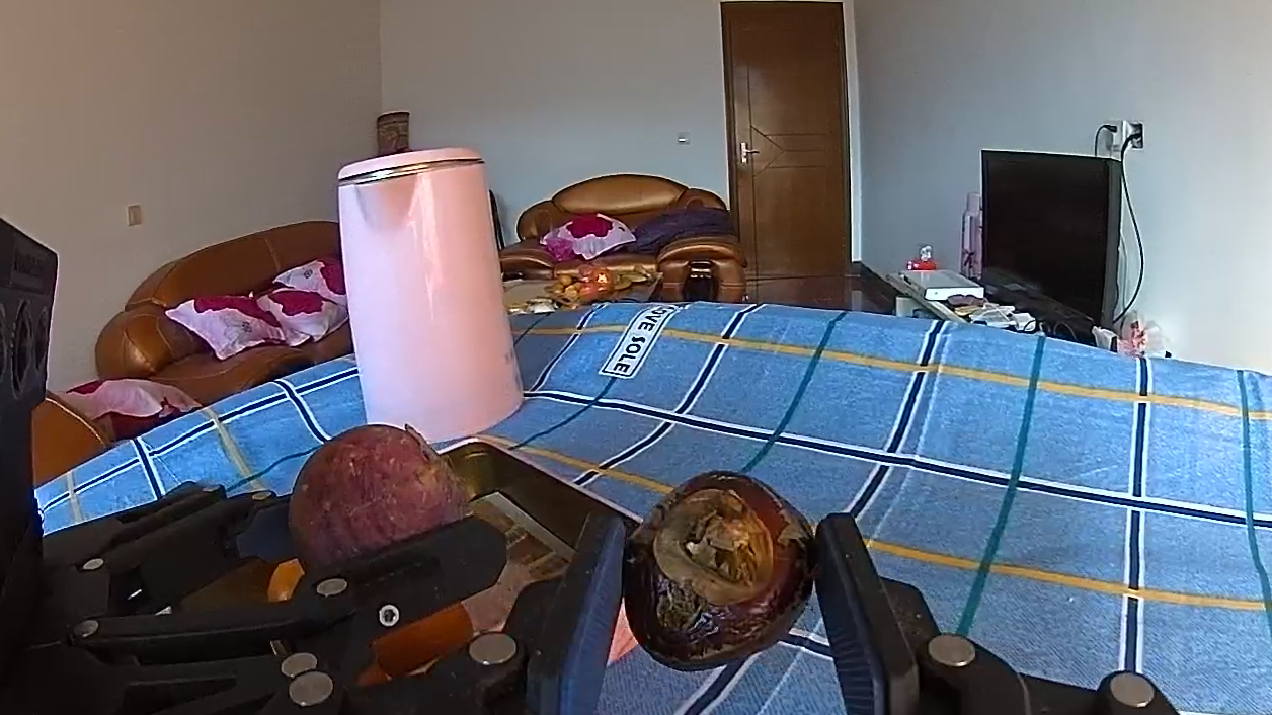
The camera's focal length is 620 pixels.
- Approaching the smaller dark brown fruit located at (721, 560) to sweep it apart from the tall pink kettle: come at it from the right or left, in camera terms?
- Left.
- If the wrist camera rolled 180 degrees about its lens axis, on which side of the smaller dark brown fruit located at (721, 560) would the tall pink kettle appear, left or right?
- Right.
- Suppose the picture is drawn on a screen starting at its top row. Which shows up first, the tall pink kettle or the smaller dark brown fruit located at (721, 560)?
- The tall pink kettle.
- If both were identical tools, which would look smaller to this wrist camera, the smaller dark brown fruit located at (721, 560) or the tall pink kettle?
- The tall pink kettle.
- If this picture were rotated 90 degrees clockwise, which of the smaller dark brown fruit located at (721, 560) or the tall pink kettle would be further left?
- The smaller dark brown fruit.
